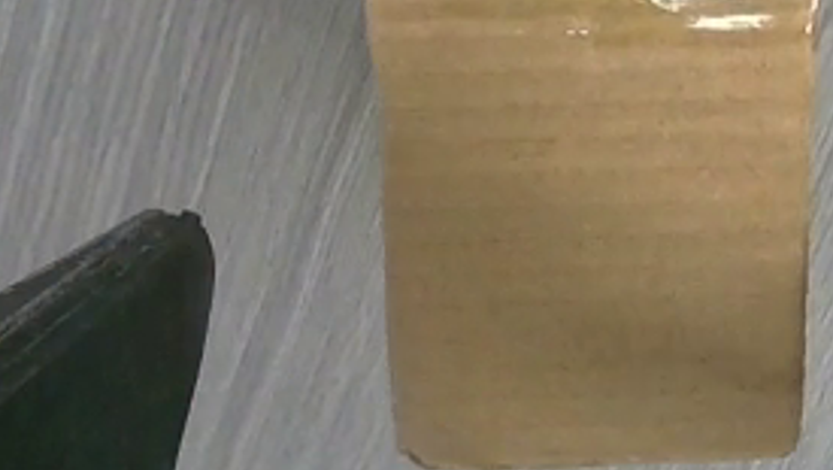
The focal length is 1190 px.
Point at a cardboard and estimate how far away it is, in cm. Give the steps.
Location: (595, 141)
Edge pixels: (378, 72), (810, 50)
Span in the image = sqrt((810 - 378)^2 + (72 - 50)^2) = 433 px
True span: about 4.7 cm
Distance from the camera = focal length * true span / span in the image = 1190 * 4.7 / 433 = 12.9 cm
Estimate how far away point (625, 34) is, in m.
0.129
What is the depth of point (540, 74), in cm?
13.0
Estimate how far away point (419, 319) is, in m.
0.138
